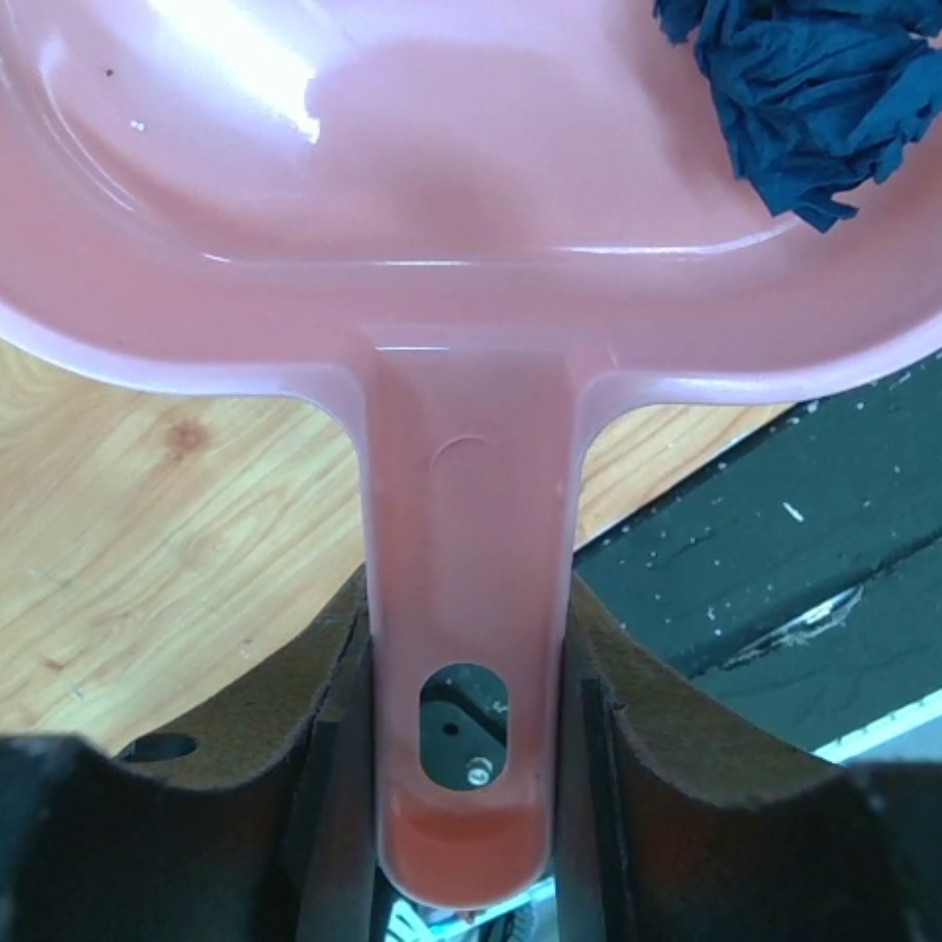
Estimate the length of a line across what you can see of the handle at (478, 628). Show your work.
True size ≈ 2.4 cm
Edges: (373, 628), (562, 628)
Size in the image = 562 − 373 = 189 px
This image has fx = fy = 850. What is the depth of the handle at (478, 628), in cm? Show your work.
Depth = focal length × true size ÷ size in the image = 850 × 2.4 ÷ 189 = 10.8 cm
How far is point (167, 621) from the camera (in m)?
0.328
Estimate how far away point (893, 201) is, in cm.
10.8
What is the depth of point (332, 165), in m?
0.116
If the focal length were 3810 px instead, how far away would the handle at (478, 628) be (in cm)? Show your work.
Depth = focal length × true size ÷ size in the image = 3810 × 2.4 ÷ 189 = 48.4 cm
